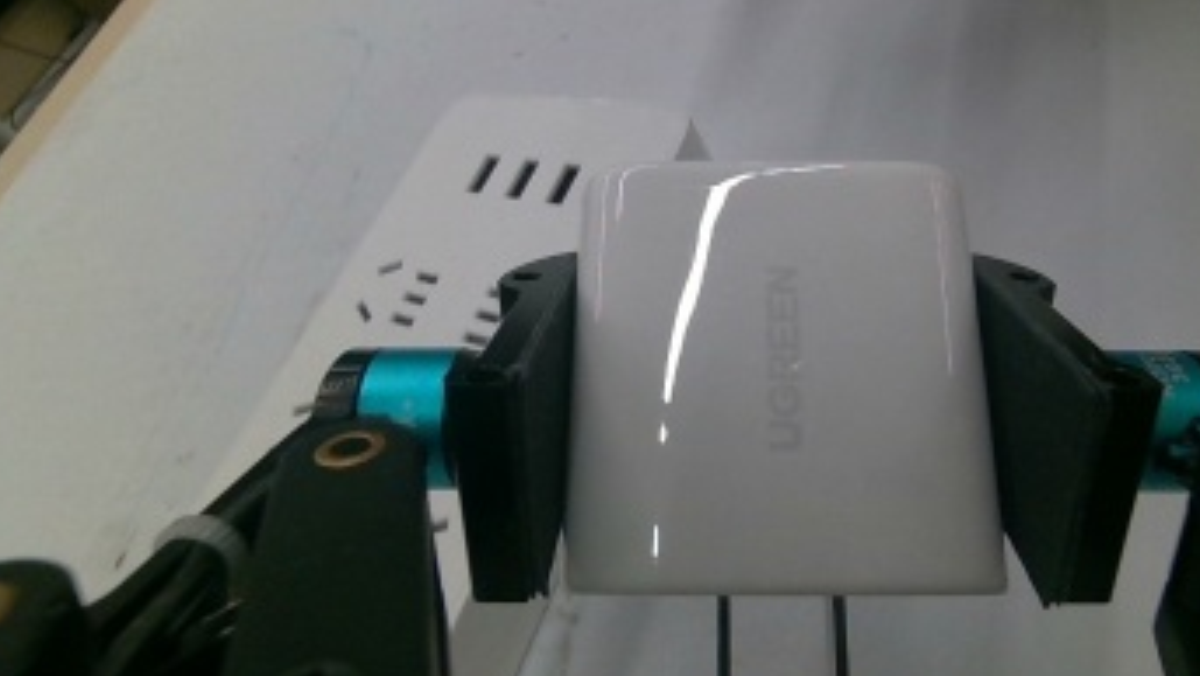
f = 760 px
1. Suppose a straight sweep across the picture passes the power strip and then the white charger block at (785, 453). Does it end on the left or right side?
right
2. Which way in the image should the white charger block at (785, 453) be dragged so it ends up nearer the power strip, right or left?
left
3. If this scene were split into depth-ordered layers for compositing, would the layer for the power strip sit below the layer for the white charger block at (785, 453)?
yes
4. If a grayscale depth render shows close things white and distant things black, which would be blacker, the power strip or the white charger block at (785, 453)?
the power strip
